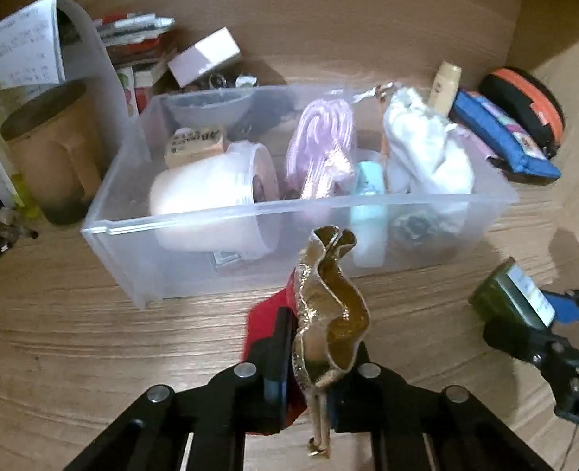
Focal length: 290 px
Operator: How much extra distance from the camera does the surface at (183, 119) have compared with the surface at (352, 296) in centimetres? Just the number.
Robot: 14.3
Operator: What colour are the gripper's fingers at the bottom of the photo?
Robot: Black
Operator: Is it more than 9 centimetres from the camera to the surface at (513, 361)?
Robot: Yep
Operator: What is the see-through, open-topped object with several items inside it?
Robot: A clear plastic bin
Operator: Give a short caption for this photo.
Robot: Robot gripper holding a small pouch at a cluttered table
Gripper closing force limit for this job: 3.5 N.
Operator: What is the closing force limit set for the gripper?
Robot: 3.5 N
Operator: nearer the camera? the small red drawstring pouch seen at (332, 310) or the surface at (253, 9)
Robot: small red drawstring pouch seen at (332, 310)
